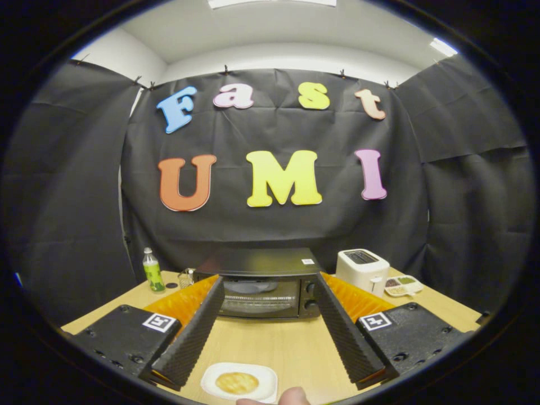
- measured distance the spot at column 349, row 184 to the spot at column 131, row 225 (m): 1.16
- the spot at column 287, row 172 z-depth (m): 0.84
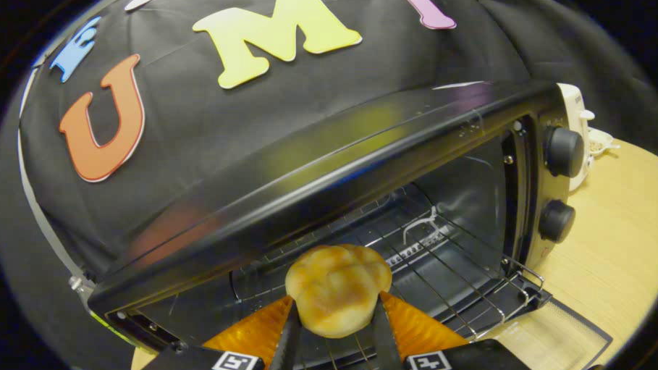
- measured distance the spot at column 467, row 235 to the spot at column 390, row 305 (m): 0.11
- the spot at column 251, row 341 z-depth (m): 0.08
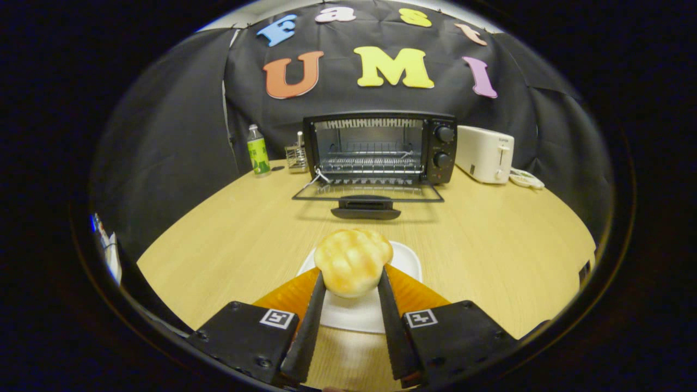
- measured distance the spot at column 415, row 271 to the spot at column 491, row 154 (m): 0.40
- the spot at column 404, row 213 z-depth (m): 0.31
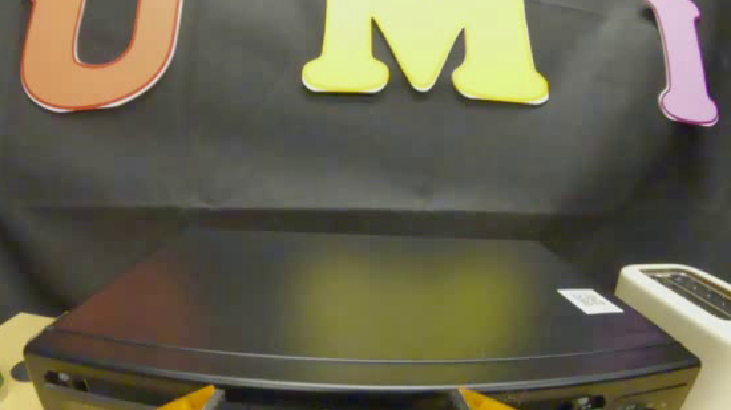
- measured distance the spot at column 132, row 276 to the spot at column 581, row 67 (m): 0.64
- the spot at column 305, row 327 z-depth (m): 0.19
